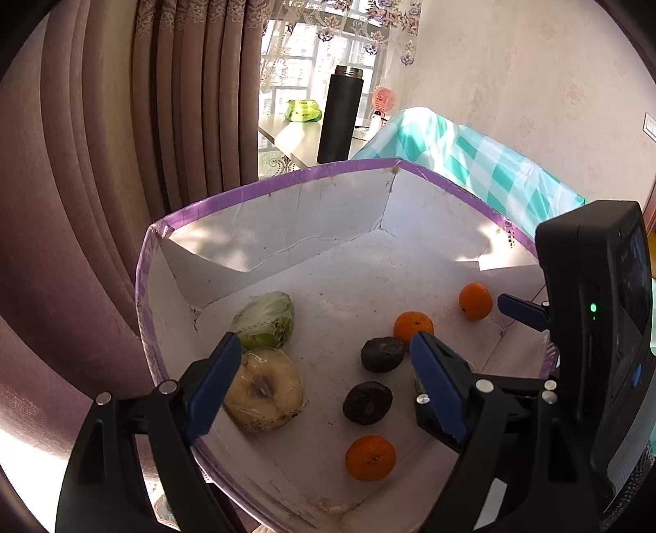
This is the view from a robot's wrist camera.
What's the depth of the wrapped pale cut fruit at (264, 393) in this frame? (in inches) A rough figure will do. Answer in a sentence. Answer: Its depth is about 6 in.
Distance from camera: which is greater, the point at (247, 115) or the black flask at (340, 115)? Answer in a sentence. Answer: The point at (247, 115) lies farther out.
Work out how far the point at (503, 194) is from the camera's viewpoint. (in inches) A rough figure will do. Tell me briefly. Answer: Maybe 18 in.
